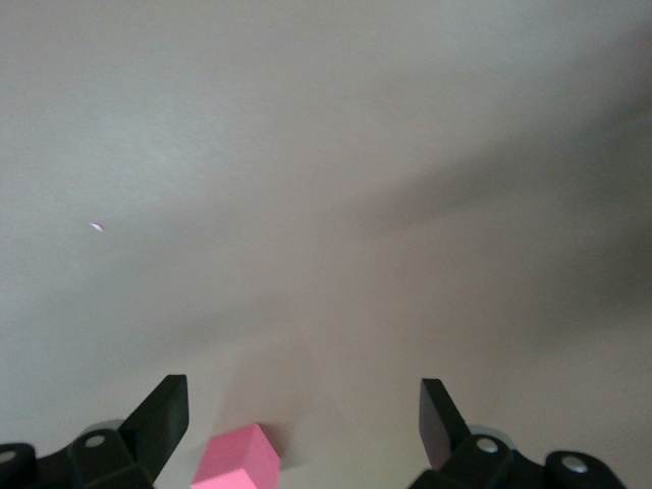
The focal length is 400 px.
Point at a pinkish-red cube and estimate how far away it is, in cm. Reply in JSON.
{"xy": [239, 462], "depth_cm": 37.2}
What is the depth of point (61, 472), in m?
0.099
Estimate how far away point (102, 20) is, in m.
0.296
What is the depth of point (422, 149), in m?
0.323
